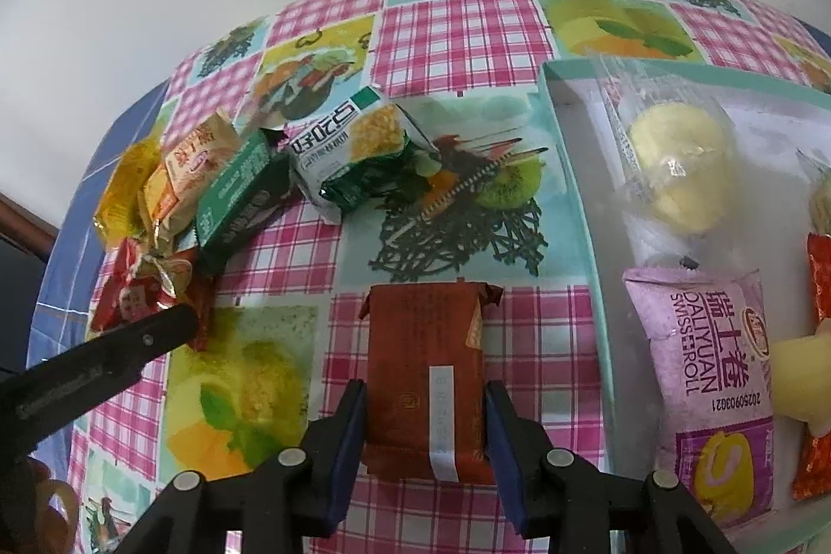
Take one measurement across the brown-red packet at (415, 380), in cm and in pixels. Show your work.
Actual size ≈ 4.0 cm
Endpoints: (366, 379), (486, 383)
Size in the image = √((486 - 366)² + (383 - 379)²) = 120 px
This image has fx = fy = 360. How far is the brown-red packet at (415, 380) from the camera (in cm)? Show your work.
Distance = focal length · actual size / size in the image = 360 · 4.0 / 120 = 12.0 cm
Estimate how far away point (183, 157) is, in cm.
19.7
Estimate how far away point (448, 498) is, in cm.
12.5
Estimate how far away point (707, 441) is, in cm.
7.4
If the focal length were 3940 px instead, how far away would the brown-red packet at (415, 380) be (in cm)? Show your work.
Distance = focal length · actual size / size in the image = 3940 · 4.0 / 120 = 131.3 cm
